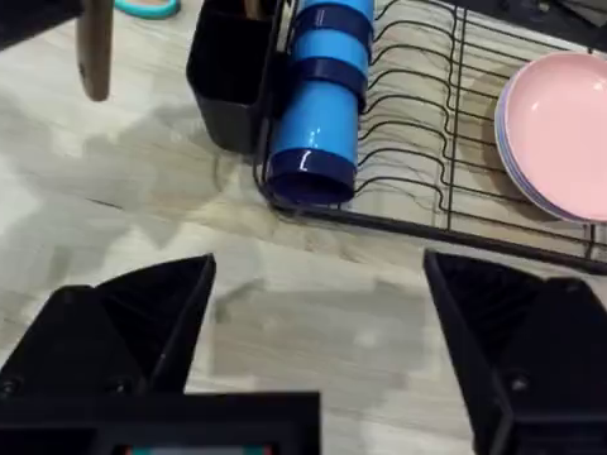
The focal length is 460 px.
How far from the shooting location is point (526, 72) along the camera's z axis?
1.459 feet

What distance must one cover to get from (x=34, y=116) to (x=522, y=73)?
460 millimetres

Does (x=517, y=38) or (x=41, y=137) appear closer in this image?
(x=41, y=137)

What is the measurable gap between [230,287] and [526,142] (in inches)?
12.66

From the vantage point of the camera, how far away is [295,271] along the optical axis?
0.428 meters

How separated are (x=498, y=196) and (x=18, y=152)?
1.508 ft

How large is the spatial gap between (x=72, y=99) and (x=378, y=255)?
321mm

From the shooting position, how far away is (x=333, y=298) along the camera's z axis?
0.428m

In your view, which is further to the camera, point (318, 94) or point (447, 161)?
point (447, 161)

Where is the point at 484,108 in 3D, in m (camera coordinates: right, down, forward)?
(0.196, -0.129, 0.494)

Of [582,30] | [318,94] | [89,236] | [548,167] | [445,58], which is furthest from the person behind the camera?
[582,30]

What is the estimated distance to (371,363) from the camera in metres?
0.421

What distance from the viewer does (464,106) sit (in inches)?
19.35

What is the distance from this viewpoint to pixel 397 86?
1.586 feet

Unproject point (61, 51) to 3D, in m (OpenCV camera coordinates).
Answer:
(-0.228, -0.167, 0.438)

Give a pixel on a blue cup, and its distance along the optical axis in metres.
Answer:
(320,103), 0.370 metres

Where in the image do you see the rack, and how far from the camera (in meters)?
(449, 142), 0.480 meters

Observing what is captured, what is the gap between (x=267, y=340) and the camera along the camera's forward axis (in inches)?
16.23

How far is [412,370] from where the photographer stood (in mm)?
426
